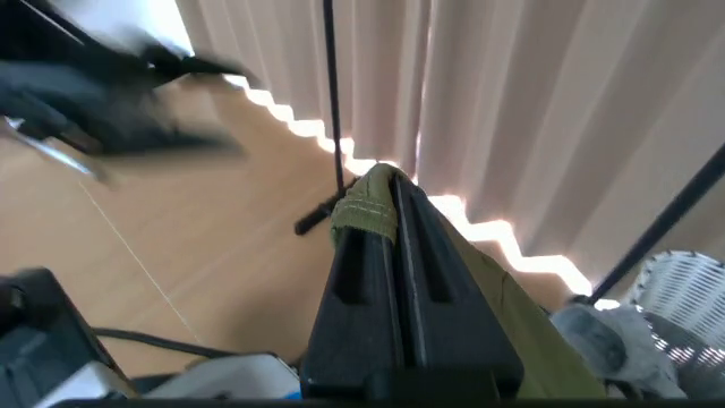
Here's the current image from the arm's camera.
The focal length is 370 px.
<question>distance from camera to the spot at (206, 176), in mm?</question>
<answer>I'd say 1297mm.</answer>
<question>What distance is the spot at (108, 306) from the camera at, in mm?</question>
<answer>I'd estimate 1017mm.</answer>
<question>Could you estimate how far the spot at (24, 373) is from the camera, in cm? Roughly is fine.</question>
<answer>It's roughly 41cm from the lens.</answer>
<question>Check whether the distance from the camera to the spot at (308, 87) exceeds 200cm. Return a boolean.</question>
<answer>False</answer>
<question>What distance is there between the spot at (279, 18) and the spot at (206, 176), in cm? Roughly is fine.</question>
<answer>Just about 59cm.</answer>
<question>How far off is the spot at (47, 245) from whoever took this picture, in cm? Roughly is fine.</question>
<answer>Maybe 117cm.</answer>
